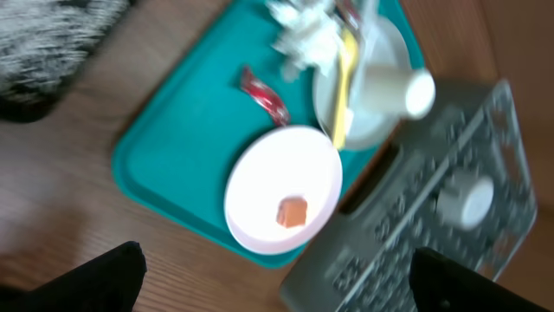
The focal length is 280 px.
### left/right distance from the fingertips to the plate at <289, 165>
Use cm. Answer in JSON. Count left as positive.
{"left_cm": -1.7}

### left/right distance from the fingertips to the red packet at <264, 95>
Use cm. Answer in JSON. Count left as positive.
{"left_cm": 1.6}

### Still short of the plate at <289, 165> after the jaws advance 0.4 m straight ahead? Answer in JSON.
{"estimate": false}

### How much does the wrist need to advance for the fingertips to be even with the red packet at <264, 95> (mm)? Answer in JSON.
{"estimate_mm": 265}

